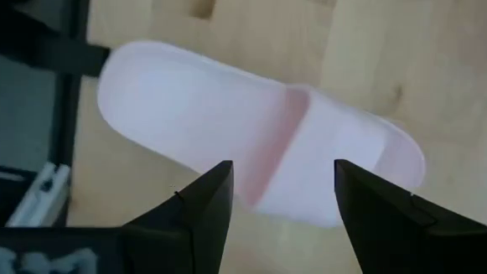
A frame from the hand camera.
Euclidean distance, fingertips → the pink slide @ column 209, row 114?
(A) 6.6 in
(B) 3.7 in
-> B
